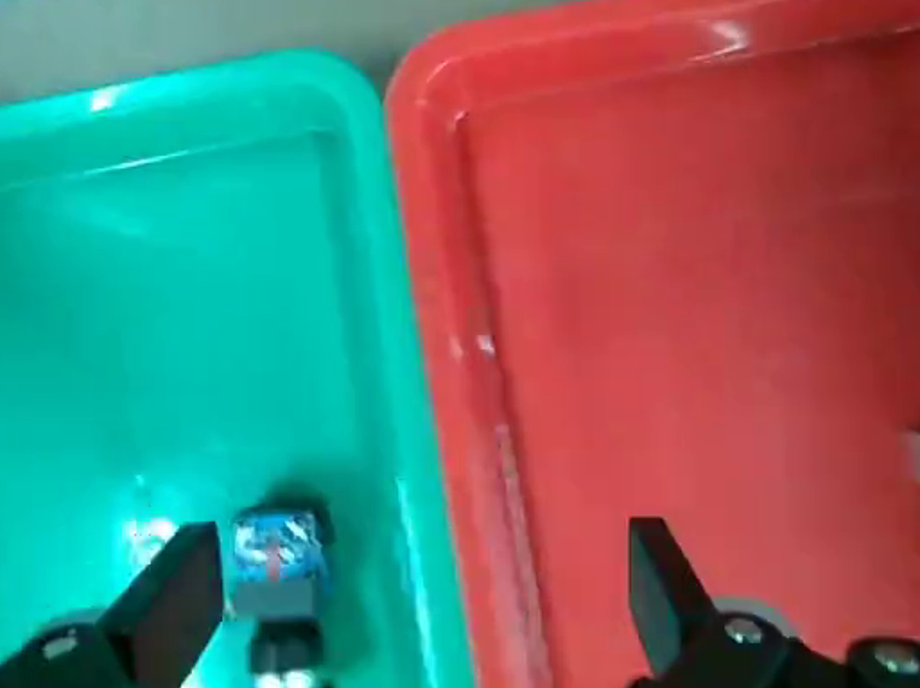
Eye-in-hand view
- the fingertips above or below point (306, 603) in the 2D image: above
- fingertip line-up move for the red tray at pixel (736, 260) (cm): right 12.1, up 4.7
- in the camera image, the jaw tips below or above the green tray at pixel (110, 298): below
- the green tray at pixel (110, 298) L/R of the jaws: left
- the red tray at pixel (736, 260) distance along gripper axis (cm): 14.3
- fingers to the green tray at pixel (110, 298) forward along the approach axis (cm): 15.5
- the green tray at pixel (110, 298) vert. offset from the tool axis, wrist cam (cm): up 2.9
